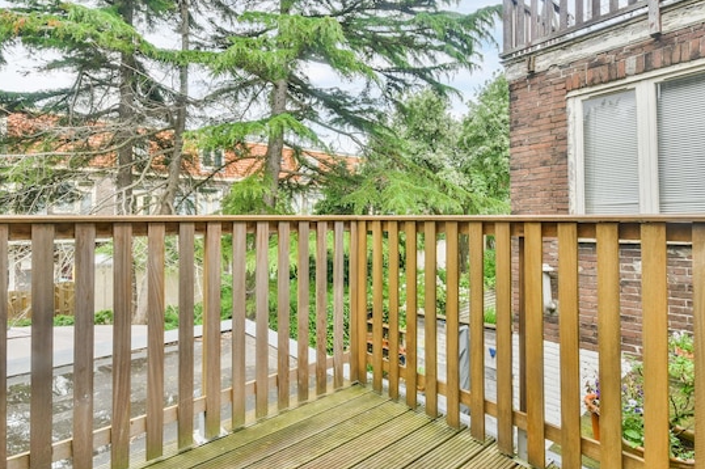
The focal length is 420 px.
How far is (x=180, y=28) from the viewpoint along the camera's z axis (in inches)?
308

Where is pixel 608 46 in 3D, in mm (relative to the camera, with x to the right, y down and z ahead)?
(2461, -1814, 4173)

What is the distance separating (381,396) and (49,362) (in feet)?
5.64

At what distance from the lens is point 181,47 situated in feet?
25.2

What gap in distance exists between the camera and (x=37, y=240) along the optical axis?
4.82 ft

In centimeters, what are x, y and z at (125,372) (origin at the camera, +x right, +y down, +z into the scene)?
(-95, 58, 171)

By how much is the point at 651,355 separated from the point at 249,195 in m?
5.90

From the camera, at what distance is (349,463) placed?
185 centimetres

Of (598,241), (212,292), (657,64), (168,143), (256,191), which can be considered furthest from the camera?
(168,143)

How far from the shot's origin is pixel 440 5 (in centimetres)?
776

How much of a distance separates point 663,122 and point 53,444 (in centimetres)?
487

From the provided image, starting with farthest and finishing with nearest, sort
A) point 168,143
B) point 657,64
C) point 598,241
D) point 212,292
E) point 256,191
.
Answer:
point 168,143 > point 256,191 > point 657,64 > point 212,292 > point 598,241

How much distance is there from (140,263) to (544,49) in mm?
6364

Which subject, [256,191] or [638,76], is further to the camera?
[256,191]

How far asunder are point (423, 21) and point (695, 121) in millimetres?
4710

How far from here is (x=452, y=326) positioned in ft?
7.10

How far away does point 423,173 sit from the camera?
8.05 meters

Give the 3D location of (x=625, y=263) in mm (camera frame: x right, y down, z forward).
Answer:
(2482, 268, 3969)

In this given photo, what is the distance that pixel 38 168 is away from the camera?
21.5ft

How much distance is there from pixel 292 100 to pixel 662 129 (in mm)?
5699

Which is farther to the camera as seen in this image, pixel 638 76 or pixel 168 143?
pixel 168 143

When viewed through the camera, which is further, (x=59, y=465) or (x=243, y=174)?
(x=243, y=174)

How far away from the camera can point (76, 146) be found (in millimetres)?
7199
